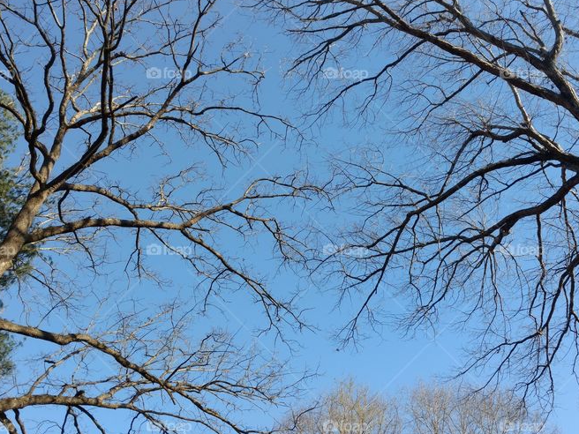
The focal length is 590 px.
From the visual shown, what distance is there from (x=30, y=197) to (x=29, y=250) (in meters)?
2.33

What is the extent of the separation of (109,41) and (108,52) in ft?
0.85

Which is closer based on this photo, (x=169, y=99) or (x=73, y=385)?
(x=73, y=385)

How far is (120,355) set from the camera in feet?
20.6

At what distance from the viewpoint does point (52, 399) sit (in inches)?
227

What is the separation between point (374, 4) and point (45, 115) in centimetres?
356

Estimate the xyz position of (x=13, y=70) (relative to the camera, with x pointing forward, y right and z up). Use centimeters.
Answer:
(598, -266, 142)

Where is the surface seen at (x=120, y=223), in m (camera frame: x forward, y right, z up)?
(6.74, -1.86, -0.08)

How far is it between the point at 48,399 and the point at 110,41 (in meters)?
3.40

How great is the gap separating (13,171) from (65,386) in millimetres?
5159

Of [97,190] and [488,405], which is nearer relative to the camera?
[97,190]

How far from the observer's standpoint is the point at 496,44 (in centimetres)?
630

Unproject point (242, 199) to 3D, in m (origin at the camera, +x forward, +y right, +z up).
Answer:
(7.54, -0.59, 0.21)

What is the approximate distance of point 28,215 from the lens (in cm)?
638

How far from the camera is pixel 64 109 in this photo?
6954 mm

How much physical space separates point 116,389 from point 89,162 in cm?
241

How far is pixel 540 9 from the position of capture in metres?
6.82

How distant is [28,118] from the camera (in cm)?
622

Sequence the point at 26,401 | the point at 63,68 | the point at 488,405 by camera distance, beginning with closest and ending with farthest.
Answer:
the point at 26,401 < the point at 63,68 < the point at 488,405

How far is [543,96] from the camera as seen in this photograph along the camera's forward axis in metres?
6.16

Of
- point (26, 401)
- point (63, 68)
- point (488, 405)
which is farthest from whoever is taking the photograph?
point (488, 405)

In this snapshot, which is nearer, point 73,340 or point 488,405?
point 73,340

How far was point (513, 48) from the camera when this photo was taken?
20.6 ft
